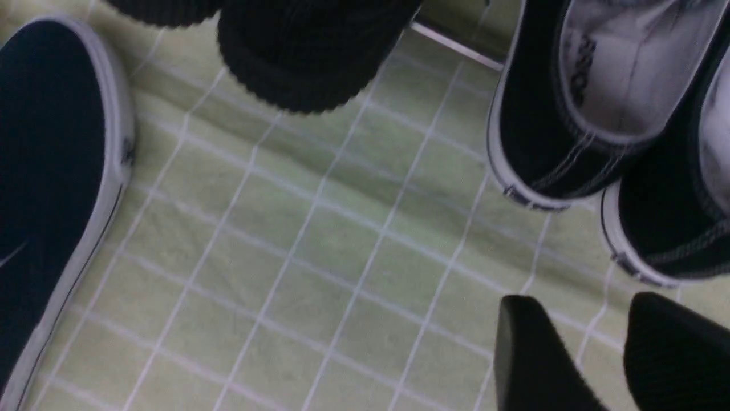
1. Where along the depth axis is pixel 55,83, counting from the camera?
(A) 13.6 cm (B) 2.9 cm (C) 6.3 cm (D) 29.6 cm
D
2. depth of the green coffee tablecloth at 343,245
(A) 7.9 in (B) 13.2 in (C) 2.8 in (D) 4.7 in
B
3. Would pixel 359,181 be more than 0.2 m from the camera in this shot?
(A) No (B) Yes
B
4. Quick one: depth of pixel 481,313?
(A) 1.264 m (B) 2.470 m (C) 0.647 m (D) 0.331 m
D
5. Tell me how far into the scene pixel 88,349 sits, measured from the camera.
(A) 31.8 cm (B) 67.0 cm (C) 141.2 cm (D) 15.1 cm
A
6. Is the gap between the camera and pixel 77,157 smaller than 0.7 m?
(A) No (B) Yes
B
